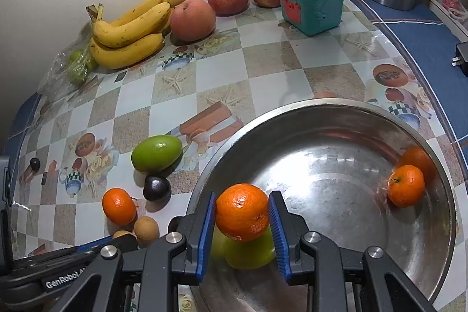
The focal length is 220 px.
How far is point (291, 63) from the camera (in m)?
0.250
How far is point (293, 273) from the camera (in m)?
0.066
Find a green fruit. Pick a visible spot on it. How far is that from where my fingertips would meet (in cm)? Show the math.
Where the fingertips would meet: at (241, 201), depth ≈ 12.9 cm
Green fruit: at (155, 153), depth ≈ 20.2 cm
Forward = object depth - fingertip depth = 20.2 - 12.9 = 7.3 cm
Right of the fingertips ≈ -8.4 cm
Down from the fingertips ≈ -2.6 cm
Distance = √(forward² + right² + down²) = √(7.3² + (-8.4)² + (-2.6)²) = 11.4 cm
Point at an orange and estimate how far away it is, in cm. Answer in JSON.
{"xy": [241, 216], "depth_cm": 11.9}
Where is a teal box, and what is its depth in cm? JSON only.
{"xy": [314, 10], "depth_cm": 22.8}
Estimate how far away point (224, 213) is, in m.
0.121
